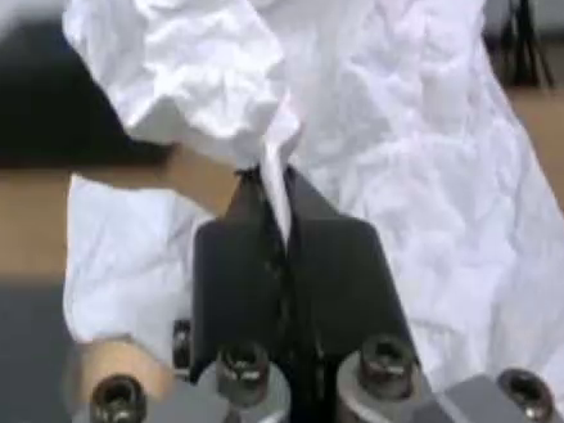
Depth ordering question: pixel (x=452, y=144) in front of pixel (x=75, y=107) relative to the camera? Return JSON.
=> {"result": true}
need distance the crumpled white napkin near (x=359, y=64) to pixel (x=464, y=307)
Answer in cm. Return JSON.
=> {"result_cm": 5.5}
need distance pixel (x=406, y=64) to pixel (x=75, y=107)
Answer in cm. Return JSON.
=> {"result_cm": 46.2}
Quick one: pixel (x=393, y=147) nearer the lens than pixel (x=18, y=0)? Return JSON.
=> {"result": true}
Let me know the depth of the crumpled white napkin near (x=359, y=64). Answer in cm. Return JSON.
=> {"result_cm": 17.2}
Depth of pixel (x=406, y=64) from the viewer (cm)? Return JSON.
=> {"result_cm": 17.6}
If I'm looking through this camera, how far away is pixel (x=332, y=103) (cm)? Return JSON.
=> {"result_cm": 17.1}
